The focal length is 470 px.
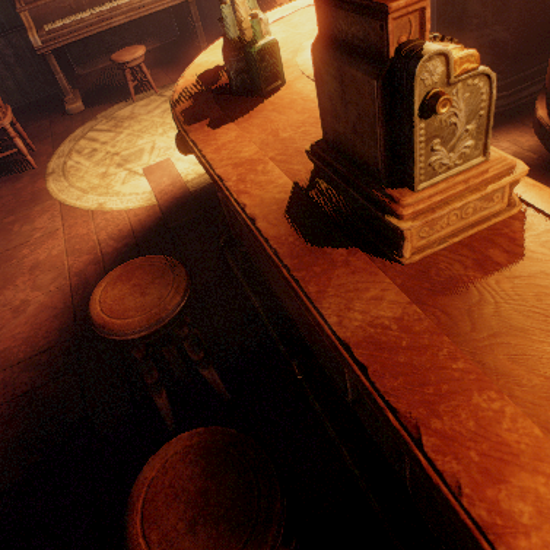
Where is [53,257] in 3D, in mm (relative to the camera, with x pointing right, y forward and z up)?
(-1584, 3211, 132)

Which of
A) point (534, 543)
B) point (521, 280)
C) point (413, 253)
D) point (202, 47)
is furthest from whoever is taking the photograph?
point (202, 47)

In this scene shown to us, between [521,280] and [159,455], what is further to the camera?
[159,455]

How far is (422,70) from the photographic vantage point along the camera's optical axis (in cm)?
94

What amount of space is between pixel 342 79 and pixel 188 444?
40.2 inches

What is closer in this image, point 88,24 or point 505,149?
point 505,149

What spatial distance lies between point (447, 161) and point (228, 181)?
0.75 meters

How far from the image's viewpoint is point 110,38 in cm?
529

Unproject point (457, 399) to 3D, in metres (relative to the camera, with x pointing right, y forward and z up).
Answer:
(0.34, 0.92, -0.23)

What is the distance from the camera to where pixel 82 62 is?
17.4 feet

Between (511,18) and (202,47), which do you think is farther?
(202,47)

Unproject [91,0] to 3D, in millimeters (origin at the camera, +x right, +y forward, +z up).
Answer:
(-2049, 4859, 3057)

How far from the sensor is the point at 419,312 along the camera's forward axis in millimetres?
1071

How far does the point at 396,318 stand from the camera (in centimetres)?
107

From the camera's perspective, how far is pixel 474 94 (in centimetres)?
103

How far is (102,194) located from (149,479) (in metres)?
2.92

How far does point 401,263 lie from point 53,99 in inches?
233

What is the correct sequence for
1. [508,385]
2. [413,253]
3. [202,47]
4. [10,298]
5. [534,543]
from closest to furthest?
[534,543] → [508,385] → [413,253] → [10,298] → [202,47]

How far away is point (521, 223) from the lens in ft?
4.00

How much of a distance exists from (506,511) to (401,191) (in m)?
0.68

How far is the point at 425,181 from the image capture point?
113 cm

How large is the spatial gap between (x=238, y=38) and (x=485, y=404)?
5.77 feet

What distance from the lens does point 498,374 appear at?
0.95 meters
